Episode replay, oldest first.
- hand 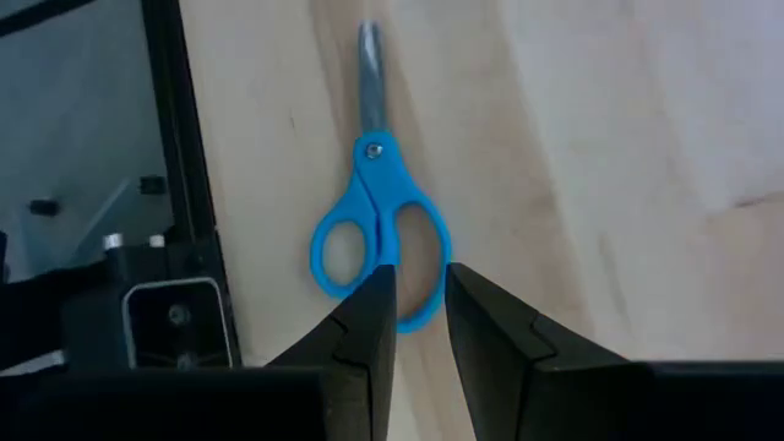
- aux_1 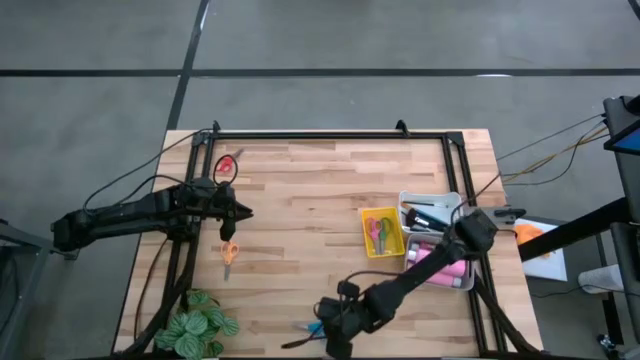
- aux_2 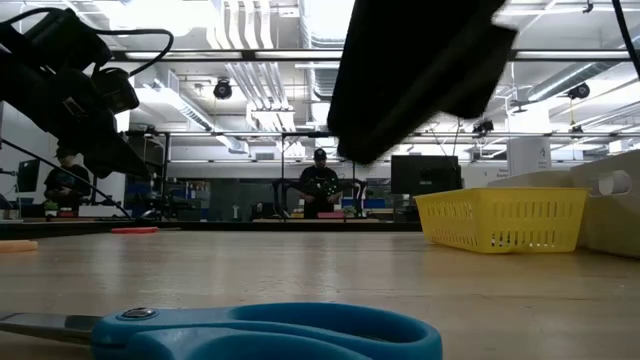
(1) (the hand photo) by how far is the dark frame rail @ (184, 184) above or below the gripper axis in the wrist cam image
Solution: Up: 0.6 cm
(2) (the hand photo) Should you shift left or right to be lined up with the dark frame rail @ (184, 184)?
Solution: Left
